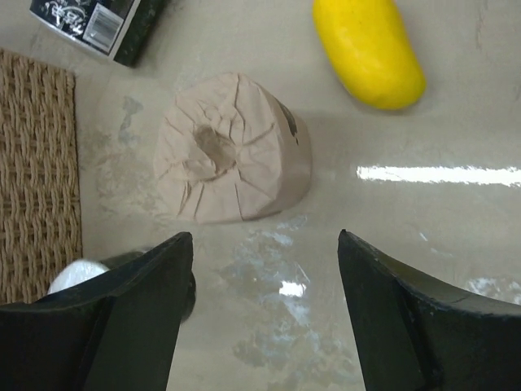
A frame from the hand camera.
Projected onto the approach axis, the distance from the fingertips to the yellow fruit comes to 17.1 centimetres.
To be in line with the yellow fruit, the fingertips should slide 7.4 centimetres to the right.
